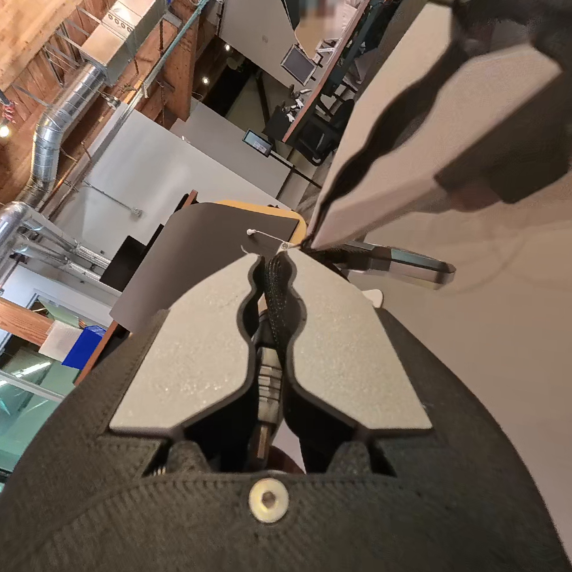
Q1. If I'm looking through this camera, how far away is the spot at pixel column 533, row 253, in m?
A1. It's about 0.327m away.

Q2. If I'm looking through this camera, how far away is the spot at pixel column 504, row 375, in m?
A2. It's about 0.293m away.

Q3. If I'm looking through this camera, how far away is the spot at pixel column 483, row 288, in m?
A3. It's about 0.359m away.

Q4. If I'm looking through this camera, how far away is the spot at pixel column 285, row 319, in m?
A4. It's about 0.106m away.

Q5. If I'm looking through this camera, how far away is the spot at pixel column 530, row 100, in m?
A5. It's about 0.095m away.

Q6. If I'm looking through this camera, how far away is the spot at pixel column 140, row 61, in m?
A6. It's about 4.645m away.

